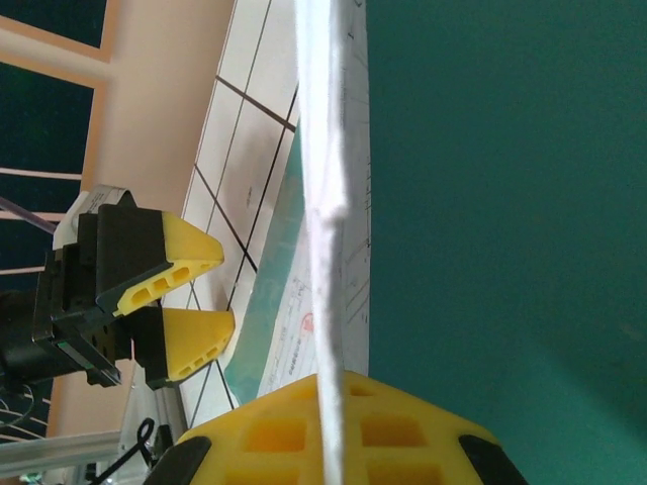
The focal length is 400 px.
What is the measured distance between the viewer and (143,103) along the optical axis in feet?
1.516

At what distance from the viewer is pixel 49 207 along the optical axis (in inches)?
18.65

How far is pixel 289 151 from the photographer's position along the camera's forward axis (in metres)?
0.262

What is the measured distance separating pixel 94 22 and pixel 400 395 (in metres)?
0.496

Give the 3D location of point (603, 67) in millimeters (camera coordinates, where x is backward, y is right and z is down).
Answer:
(-106, 75, -48)

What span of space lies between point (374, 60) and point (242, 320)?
199mm

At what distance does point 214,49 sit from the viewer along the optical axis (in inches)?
18.28

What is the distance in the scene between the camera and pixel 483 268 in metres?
0.131

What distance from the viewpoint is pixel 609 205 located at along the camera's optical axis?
10.2cm

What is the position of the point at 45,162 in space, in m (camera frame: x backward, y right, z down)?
(-0.451, -0.316, -0.097)

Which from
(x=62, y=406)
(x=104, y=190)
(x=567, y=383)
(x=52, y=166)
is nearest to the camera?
(x=567, y=383)

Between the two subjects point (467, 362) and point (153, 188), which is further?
point (153, 188)

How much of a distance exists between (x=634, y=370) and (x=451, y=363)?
5.4 cm

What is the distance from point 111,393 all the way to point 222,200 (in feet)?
1.565

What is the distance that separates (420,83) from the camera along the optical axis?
165 millimetres

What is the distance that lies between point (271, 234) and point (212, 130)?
201 mm

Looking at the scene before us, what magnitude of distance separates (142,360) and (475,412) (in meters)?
0.247

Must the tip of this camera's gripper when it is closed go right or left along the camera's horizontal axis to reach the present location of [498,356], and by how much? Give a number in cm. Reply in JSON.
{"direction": "right", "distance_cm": 5.2}

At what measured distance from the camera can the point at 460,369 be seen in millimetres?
134

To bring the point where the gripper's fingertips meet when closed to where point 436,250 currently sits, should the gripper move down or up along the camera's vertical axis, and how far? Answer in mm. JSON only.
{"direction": "up", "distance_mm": 33}

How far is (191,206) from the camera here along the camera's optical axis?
456 millimetres

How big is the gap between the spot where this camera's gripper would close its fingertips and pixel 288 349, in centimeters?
14.4

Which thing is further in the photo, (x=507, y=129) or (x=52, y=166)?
(x=52, y=166)

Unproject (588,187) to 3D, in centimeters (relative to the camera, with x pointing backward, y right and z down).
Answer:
(-10.6, 7.2, -1.6)

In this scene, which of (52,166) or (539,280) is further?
(52,166)

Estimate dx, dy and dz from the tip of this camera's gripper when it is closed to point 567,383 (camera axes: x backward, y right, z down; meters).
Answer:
(-0.013, 0.063, 0.002)

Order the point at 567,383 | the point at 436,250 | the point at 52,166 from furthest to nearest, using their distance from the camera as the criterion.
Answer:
1. the point at 52,166
2. the point at 436,250
3. the point at 567,383
